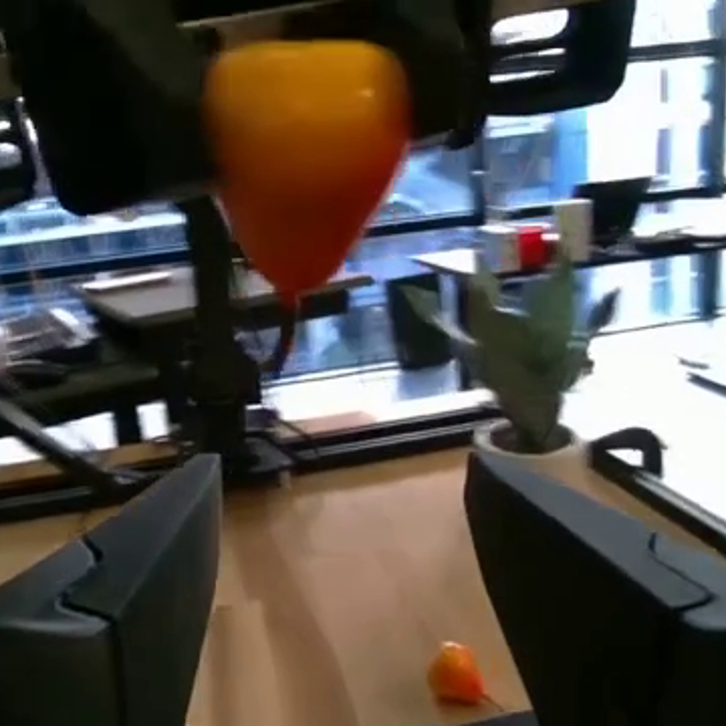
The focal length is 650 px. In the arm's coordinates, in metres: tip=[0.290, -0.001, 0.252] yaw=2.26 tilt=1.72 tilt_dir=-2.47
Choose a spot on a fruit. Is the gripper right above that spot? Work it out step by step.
Fruit: at (301, 122)
Where the gripper would land: below the image
Error right in the image ≈ -0.002 m
Error up in the image ≈ -0.019 m (measured parallel to the ground, though from here the point appears above the landing spot)
Image right, in the arm's axes = (cos(yaw), sin(yaw)) = (cos(2.26), sin(2.26)) = (-0.636, 0.772)
Image up, in the arm's axes = (-sin(yaw), cos(yaw)) = (-0.772, -0.636)
Move = error right × image right + error up × image up = -0.002 × (-0.636, 0.772) + (-0.019) × (-0.772, -0.636) = (0.016, 0.011) m
Target = tip + move = (0.290, -0.001) + (0.016, 0.011) = (0.306, 0.010) m
Length of the move = √(0.016² + 0.011²) = 0.019 m
Lined up (within 0.02 m)? 0.019 < 0.02, so yes
